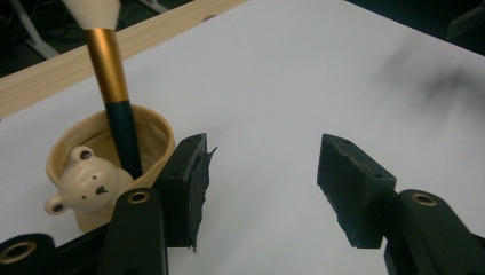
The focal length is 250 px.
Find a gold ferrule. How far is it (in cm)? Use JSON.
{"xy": [105, 54], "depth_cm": 15.6}
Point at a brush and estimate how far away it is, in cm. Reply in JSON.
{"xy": [95, 13], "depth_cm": 14.8}
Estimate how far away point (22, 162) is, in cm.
23.0
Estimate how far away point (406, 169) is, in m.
0.277
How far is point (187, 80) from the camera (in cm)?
32.2
